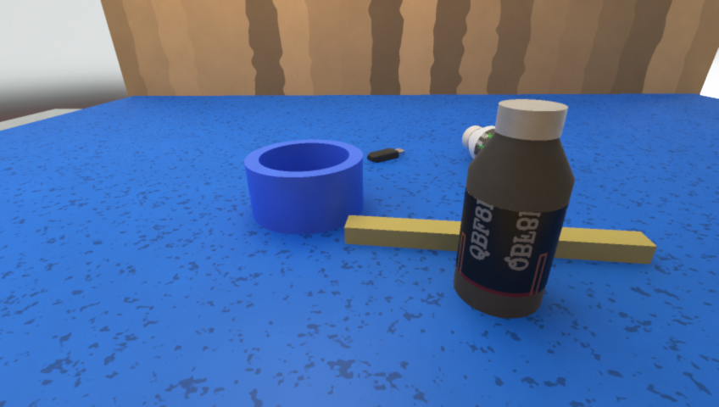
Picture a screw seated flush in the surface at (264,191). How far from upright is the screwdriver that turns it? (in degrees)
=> about 90 degrees
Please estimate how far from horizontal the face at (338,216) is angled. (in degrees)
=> about 90 degrees
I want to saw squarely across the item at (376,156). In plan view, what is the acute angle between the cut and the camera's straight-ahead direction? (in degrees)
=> about 33 degrees
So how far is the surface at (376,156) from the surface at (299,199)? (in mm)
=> about 176 mm
